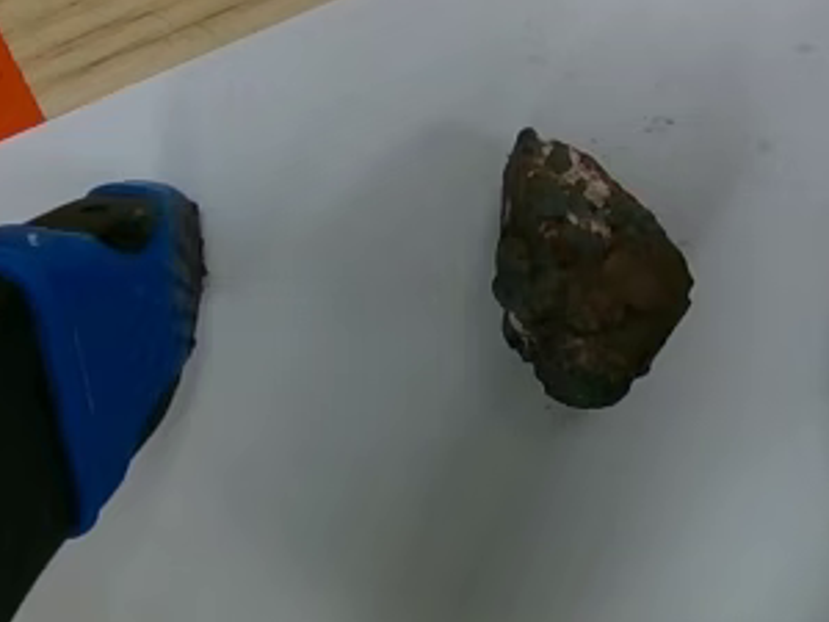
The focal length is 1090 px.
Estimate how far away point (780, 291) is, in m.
0.12
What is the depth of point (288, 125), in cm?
11.4
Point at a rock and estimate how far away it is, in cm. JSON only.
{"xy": [592, 277], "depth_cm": 9.9}
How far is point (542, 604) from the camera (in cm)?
13.3
